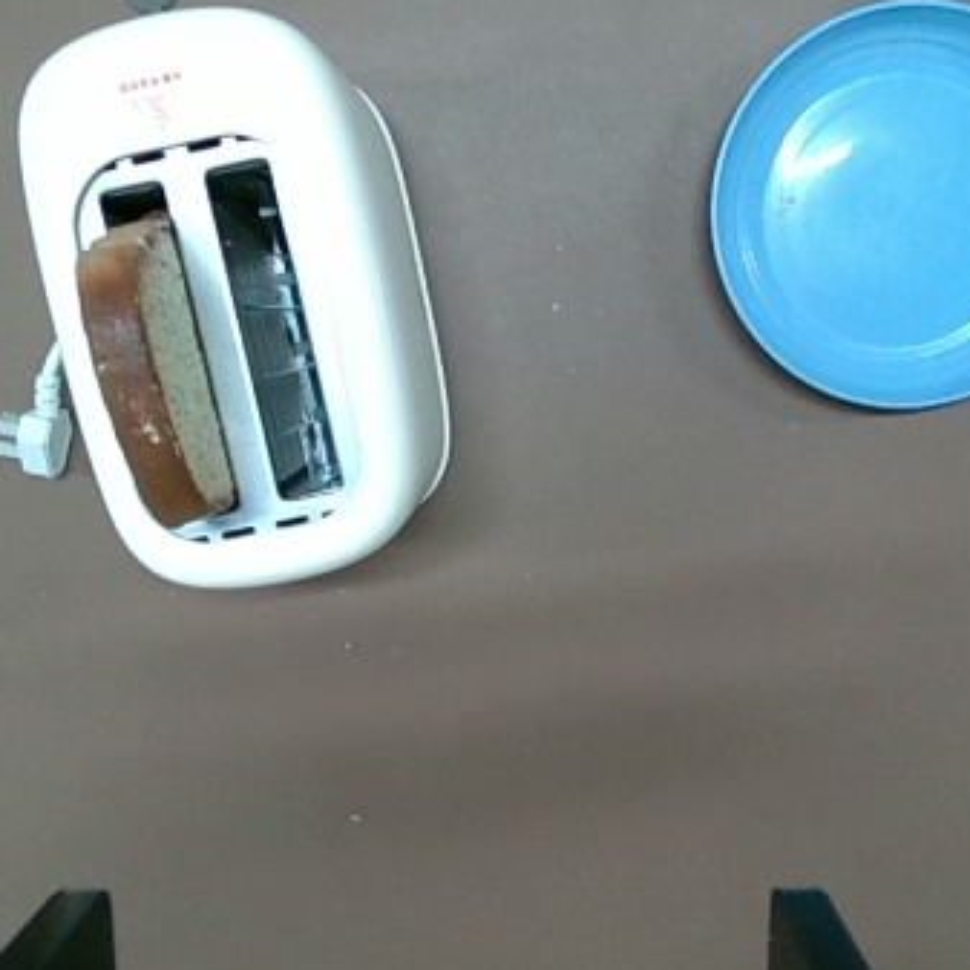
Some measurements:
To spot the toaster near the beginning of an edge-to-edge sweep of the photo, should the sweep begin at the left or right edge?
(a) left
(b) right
(a)
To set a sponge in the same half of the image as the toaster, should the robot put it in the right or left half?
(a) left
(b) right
(a)
